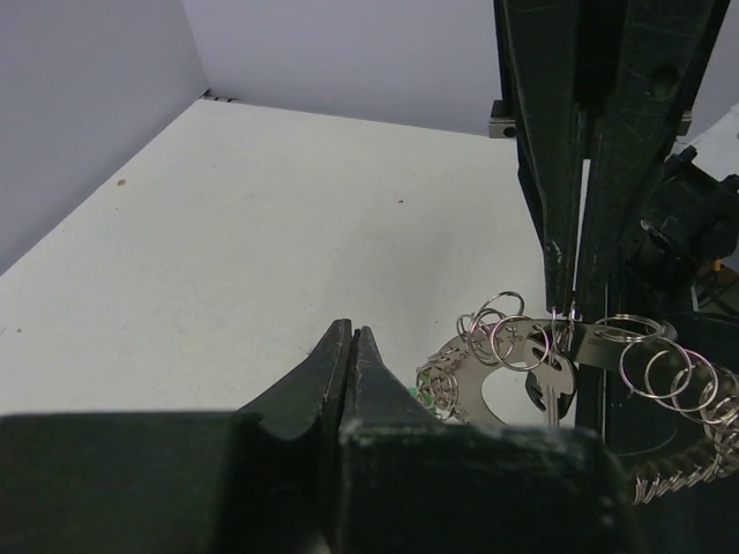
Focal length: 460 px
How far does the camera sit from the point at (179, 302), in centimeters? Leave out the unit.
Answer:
53.4
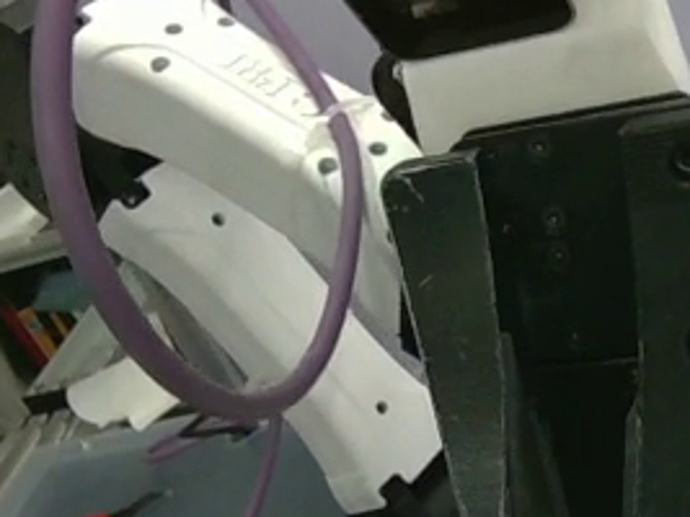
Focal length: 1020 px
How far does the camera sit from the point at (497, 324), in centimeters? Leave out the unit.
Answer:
18.4
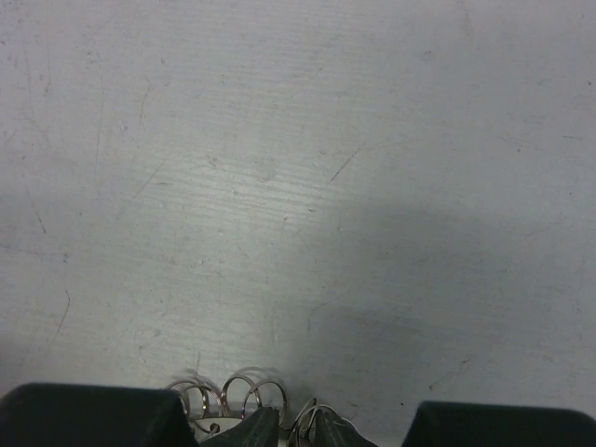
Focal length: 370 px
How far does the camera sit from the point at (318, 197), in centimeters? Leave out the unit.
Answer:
15.1
